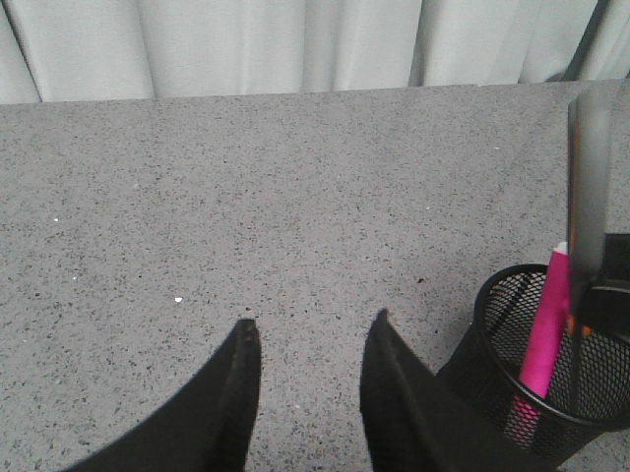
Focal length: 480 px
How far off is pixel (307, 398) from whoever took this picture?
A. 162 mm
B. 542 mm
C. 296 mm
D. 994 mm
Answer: C. 296 mm
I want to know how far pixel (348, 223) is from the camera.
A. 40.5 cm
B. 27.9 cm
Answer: A. 40.5 cm
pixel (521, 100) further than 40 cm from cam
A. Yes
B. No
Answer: A. Yes
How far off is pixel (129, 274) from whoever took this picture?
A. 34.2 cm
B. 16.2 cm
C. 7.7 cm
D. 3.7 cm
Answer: A. 34.2 cm
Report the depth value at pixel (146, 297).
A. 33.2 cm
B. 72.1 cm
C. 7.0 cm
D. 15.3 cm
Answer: A. 33.2 cm
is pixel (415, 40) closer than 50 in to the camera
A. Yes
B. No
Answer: A. Yes
